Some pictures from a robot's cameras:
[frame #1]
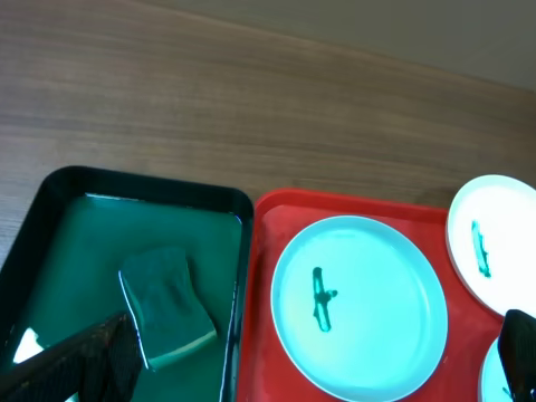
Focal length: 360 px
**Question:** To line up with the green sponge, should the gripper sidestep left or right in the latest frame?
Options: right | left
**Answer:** left

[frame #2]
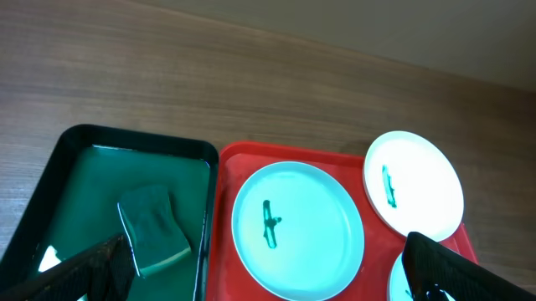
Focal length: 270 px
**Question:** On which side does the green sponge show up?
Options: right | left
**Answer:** left

